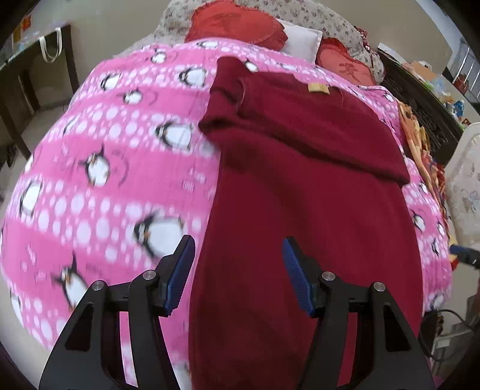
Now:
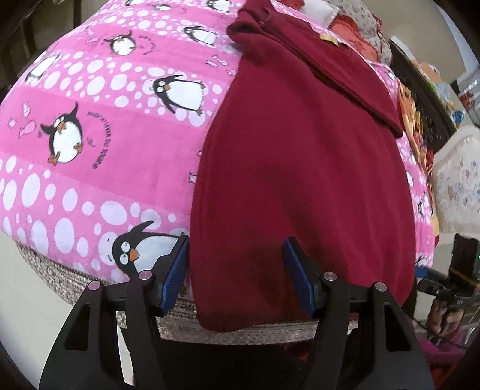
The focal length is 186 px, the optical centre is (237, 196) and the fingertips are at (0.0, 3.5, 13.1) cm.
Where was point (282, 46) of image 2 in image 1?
[263, 136]
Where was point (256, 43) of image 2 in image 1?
[232, 142]
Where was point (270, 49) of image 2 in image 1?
[249, 147]
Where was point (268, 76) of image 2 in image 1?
[250, 185]
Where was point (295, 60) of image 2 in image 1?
[280, 150]
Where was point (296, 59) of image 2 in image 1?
[281, 147]
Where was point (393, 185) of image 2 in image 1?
[399, 244]
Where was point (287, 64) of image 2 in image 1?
[271, 160]
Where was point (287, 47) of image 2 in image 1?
[269, 133]
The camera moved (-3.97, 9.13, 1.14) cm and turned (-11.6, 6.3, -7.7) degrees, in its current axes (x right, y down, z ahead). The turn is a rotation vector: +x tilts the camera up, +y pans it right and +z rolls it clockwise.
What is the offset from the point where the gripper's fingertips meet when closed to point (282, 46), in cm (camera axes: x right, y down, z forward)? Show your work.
Match in image 1: (263, 136)
Lens distortion: too large to triangulate
Depth ~ 18.1 cm
Right of the camera ~ 5.9 cm
Down from the camera ~ -19.9 cm
Offset = (right, down, depth) - fingertips = (5.9, -19.9, 18.1) - (0.0, 3.5, 13.1) = (5.9, -23.4, 5.0) cm
Between the fingers? no
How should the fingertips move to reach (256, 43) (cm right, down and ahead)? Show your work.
Match in image 1: (232, 142)
Lens distortion: too large to triangulate
Depth ~ 17.2 cm
Right of the camera ~ 2.4 cm
Down from the camera ~ -19.2 cm
Offset = (right, down, depth) - fingertips = (2.4, -19.2, 17.2) - (0.0, 3.5, 13.1) = (2.4, -22.7, 4.1) cm
Between the fingers? no
